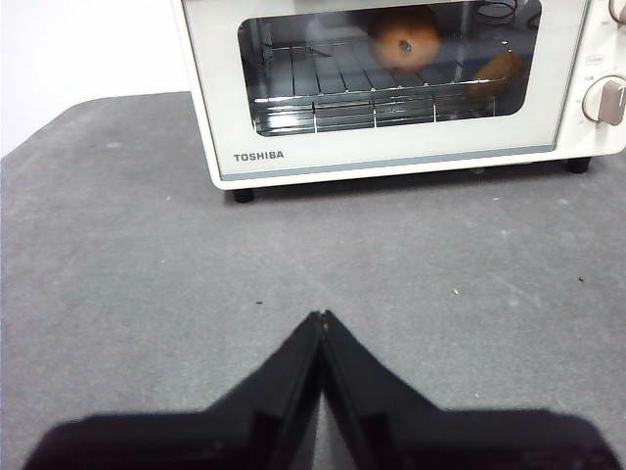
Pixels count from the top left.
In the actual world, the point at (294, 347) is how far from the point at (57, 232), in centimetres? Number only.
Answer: 37.0
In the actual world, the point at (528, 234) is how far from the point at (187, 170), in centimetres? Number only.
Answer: 34.1
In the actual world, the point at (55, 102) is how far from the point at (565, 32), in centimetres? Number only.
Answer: 75.4
